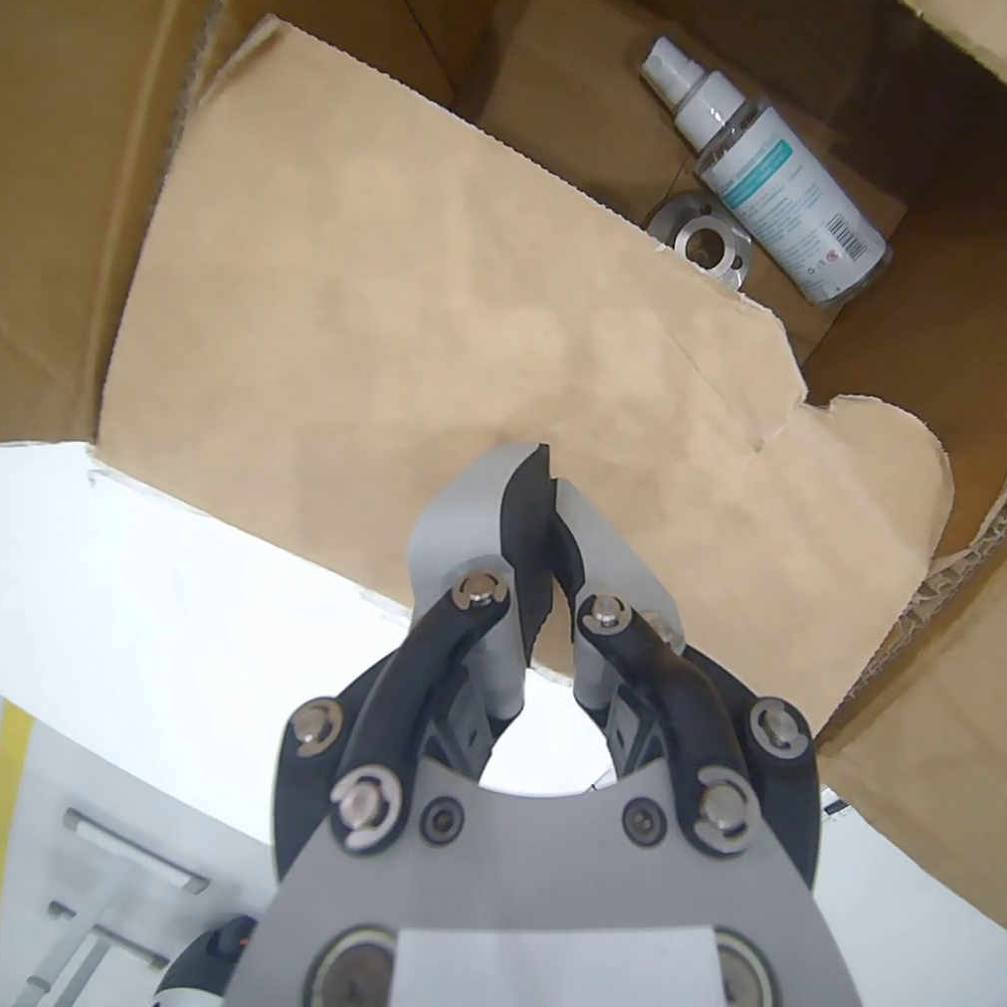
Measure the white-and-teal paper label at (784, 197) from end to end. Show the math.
Actual size ~ 8.3 cm
Endpoints: (736, 142), (859, 282)
Size in the image = sqrt((859 - 736)**2 + (282 - 142)**2) = 186 px
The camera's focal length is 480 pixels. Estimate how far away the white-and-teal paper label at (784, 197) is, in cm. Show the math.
Distance from the camera = focal length * actual size / size in the image = 480 * 8.3 / 186 = 21.4 cm
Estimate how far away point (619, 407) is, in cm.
12.1
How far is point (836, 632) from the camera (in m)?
0.145
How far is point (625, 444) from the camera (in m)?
0.125
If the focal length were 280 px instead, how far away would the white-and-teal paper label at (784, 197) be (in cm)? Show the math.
Distance from the camera = focal length * actual size / size in the image = 280 * 8.3 / 186 = 12.5 cm
